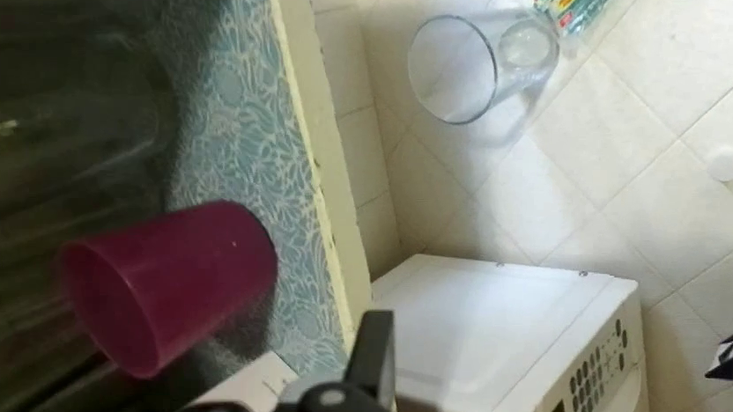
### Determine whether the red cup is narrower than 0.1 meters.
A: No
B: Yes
B: Yes

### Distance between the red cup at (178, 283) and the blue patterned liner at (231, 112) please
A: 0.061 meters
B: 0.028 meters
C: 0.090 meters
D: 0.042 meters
C: 0.090 meters

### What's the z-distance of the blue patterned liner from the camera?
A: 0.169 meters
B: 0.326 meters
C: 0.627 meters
B: 0.326 meters

